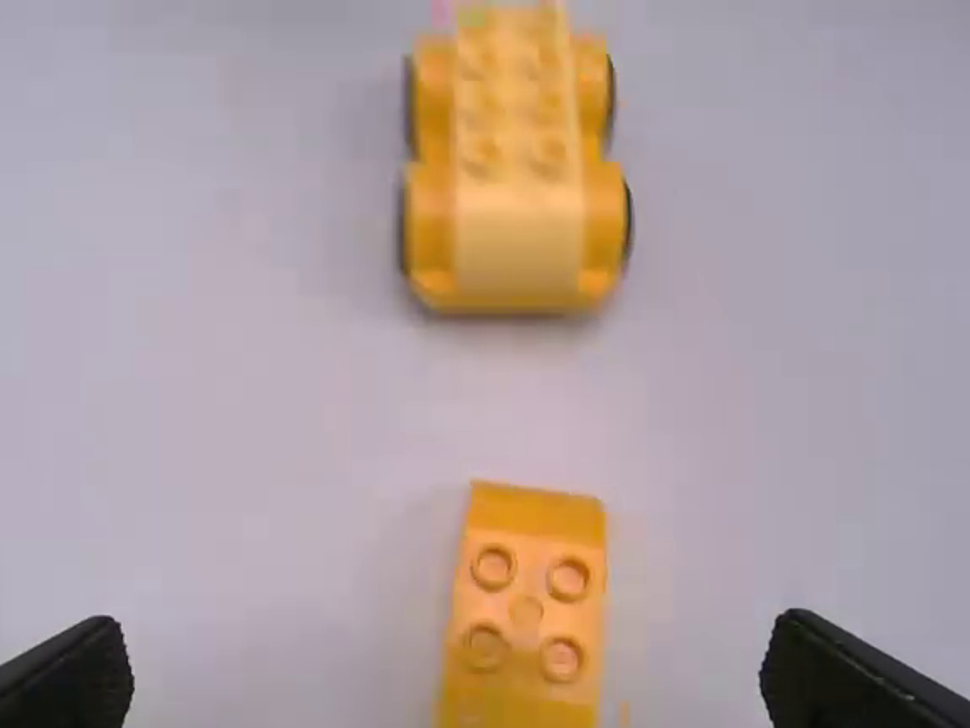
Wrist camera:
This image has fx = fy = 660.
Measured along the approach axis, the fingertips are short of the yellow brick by 28 mm.
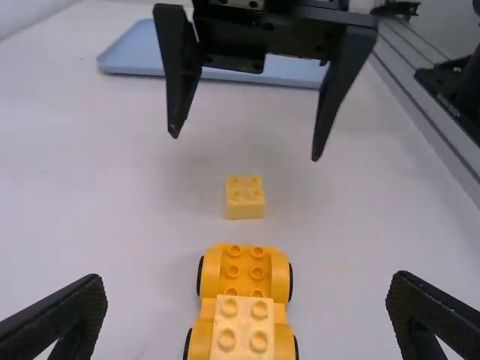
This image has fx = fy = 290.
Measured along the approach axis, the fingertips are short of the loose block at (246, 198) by 147 mm.
